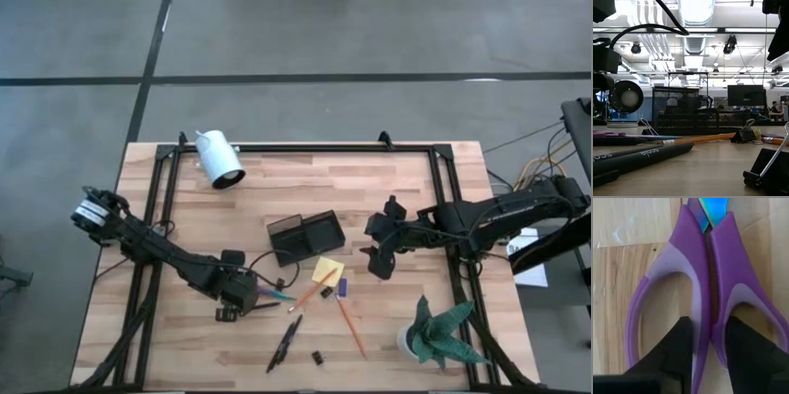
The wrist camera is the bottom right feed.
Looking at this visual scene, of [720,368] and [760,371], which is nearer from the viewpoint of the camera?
[760,371]

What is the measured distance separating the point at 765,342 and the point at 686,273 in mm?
35

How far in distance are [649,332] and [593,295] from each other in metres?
0.024

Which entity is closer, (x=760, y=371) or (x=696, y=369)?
(x=760, y=371)

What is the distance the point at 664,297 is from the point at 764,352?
0.121ft

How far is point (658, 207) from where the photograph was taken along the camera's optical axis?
73 millimetres

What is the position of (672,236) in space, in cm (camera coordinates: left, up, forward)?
(0.6, 1.9, 7.2)

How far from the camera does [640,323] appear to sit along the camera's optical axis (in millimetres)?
85

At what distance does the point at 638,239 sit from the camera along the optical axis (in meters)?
0.077

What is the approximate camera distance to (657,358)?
68 millimetres

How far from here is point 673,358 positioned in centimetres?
6.7

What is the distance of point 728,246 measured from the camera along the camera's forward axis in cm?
7.0

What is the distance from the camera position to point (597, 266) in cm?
8.1

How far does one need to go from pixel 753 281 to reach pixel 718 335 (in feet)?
0.074

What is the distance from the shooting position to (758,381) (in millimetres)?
63

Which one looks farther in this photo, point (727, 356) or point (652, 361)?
point (727, 356)

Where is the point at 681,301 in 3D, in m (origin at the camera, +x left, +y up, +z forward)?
(0.003, -0.002, 0.082)

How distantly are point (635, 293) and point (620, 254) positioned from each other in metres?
0.014

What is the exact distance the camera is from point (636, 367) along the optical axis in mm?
63

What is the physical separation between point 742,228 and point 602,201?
0.046 metres

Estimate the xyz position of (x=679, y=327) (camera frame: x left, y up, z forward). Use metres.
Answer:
(0.004, -0.011, 0.086)
